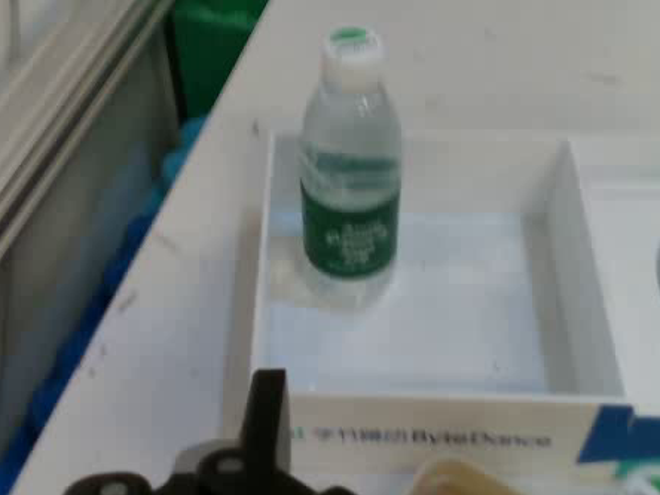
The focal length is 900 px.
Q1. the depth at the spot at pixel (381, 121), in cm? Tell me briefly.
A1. Looking through the camera, the spot at pixel (381, 121) is about 47.8 cm away.

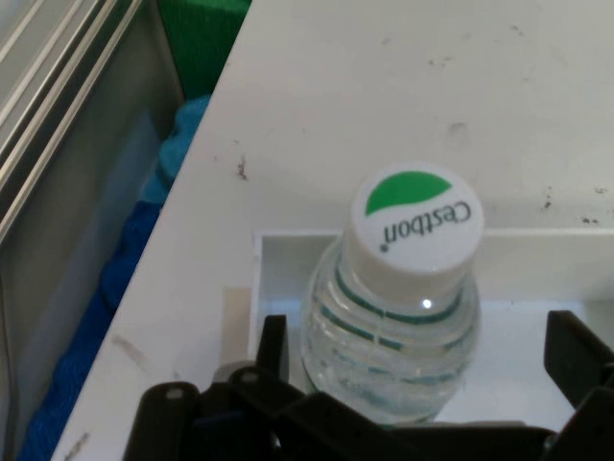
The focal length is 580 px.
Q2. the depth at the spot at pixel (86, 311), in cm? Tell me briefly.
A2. Looking through the camera, the spot at pixel (86, 311) is about 58.8 cm away.

